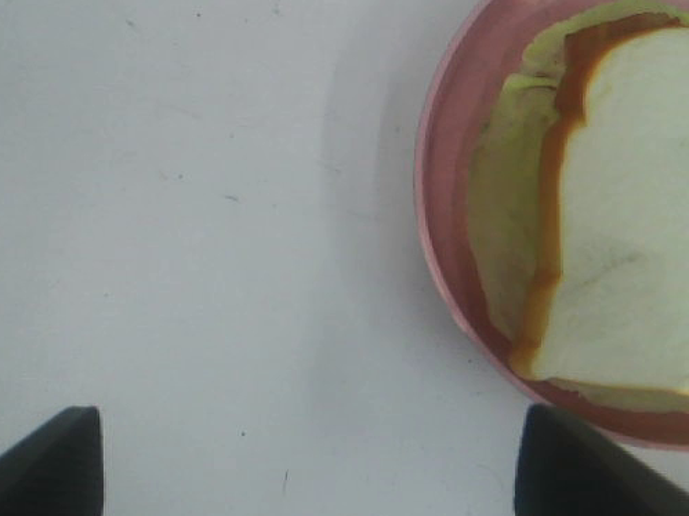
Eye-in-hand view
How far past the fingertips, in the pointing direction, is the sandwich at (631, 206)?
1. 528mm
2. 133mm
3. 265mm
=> 2
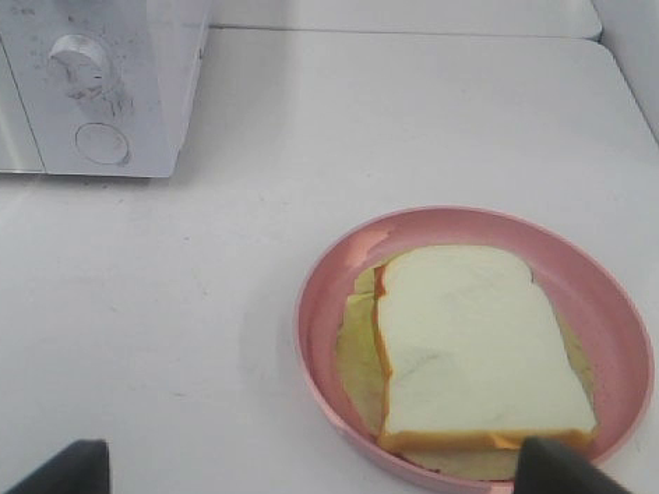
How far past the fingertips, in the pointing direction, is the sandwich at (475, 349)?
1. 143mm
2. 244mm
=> 2
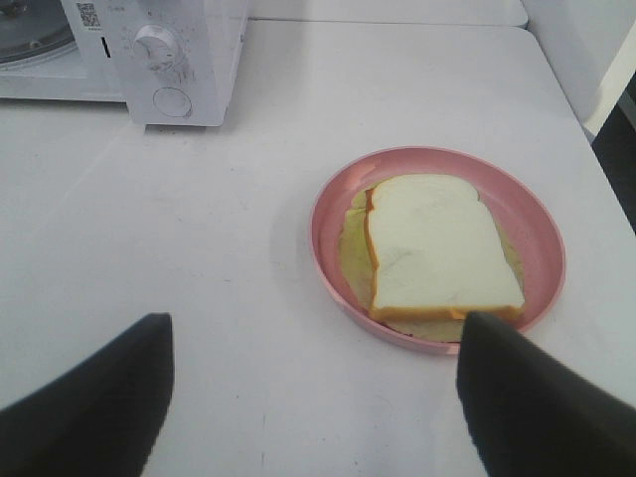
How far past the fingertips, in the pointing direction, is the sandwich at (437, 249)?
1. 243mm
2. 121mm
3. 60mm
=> 1
